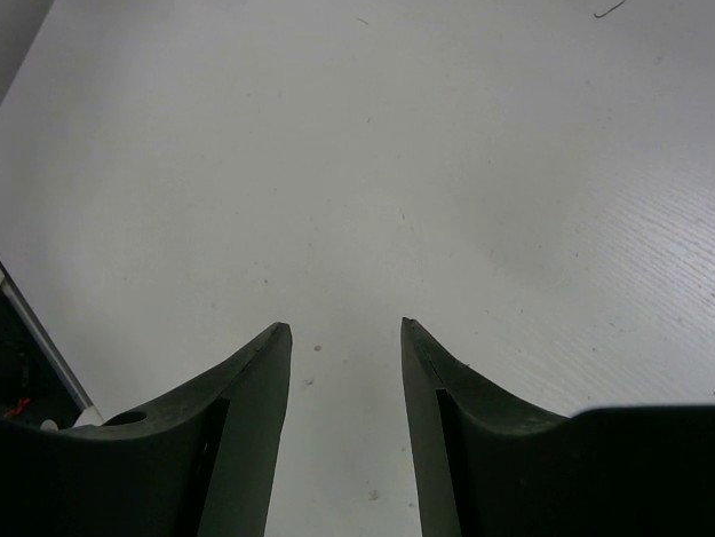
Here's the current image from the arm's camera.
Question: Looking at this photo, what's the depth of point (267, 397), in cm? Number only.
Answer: 10.5

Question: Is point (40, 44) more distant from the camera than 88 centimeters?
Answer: no

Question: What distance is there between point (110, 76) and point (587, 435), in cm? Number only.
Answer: 56.1

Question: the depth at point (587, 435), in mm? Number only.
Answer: 32

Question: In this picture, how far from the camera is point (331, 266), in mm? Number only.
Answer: 338

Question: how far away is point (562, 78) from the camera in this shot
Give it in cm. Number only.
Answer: 28.2

